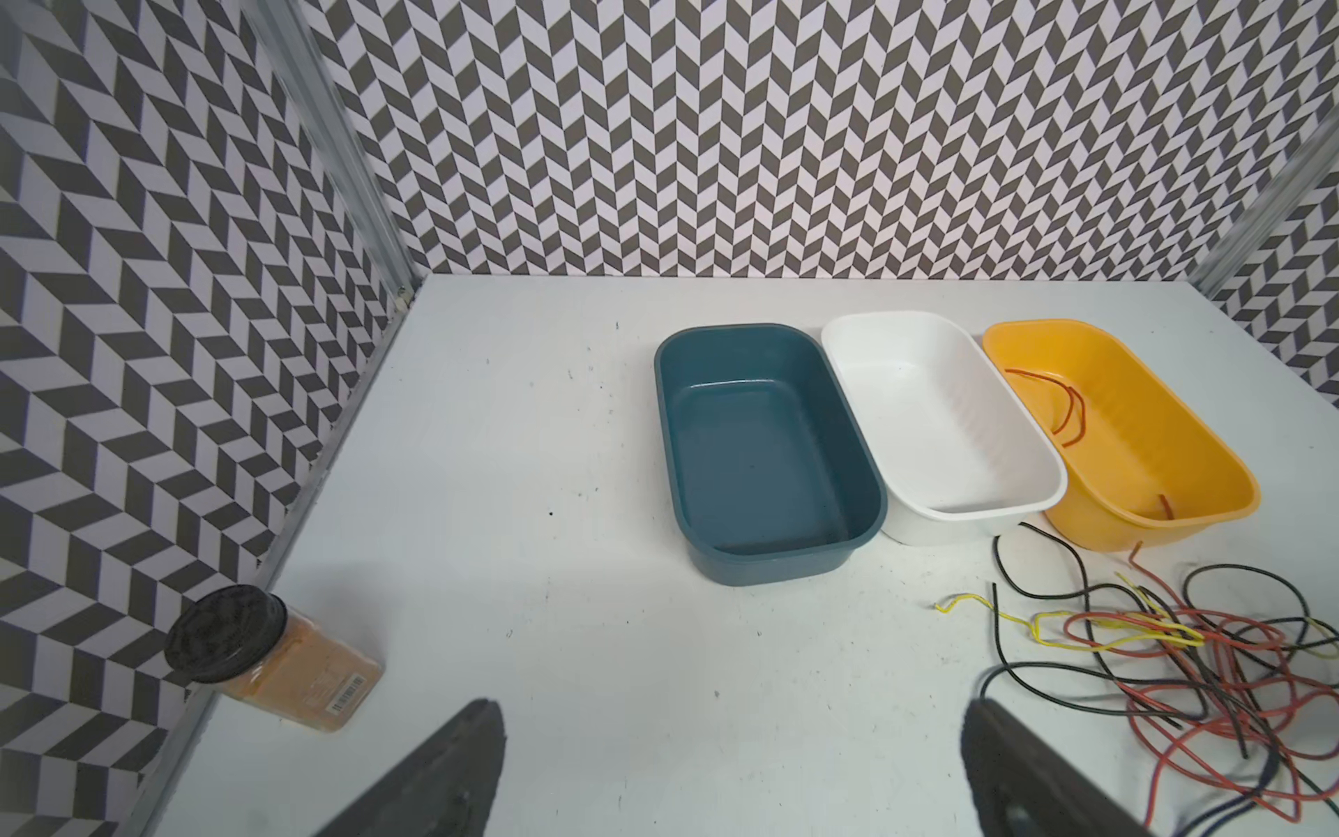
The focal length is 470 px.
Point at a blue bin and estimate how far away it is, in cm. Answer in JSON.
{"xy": [778, 495], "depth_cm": 41.8}
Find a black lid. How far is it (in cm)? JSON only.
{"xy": [225, 632], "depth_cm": 23.4}
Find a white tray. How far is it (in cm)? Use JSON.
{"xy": [969, 463], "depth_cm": 45.6}
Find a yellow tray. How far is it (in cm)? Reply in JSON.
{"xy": [1151, 455], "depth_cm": 45.6}
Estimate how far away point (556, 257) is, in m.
0.636
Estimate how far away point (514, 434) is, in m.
0.447
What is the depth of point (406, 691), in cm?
31.0
